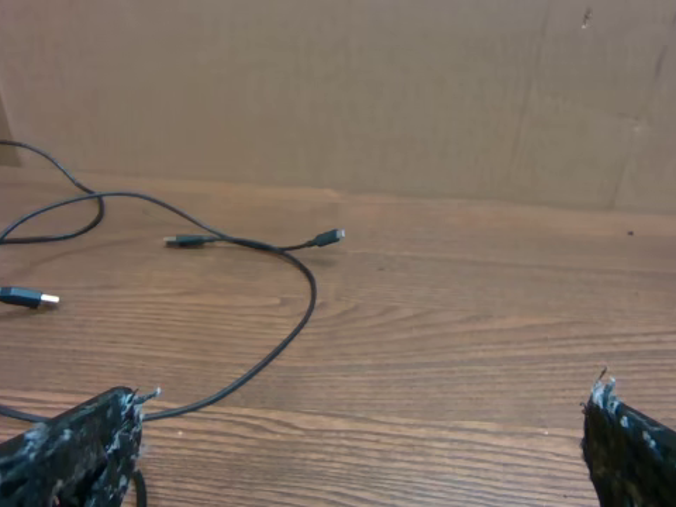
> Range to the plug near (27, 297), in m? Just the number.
0.373
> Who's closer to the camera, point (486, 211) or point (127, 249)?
point (127, 249)
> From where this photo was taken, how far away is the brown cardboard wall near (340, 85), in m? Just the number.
0.558
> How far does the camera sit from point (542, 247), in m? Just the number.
0.498
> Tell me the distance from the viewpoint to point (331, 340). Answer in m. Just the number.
0.362
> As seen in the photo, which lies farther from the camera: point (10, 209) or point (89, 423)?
point (10, 209)
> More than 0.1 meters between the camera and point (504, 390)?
Yes.
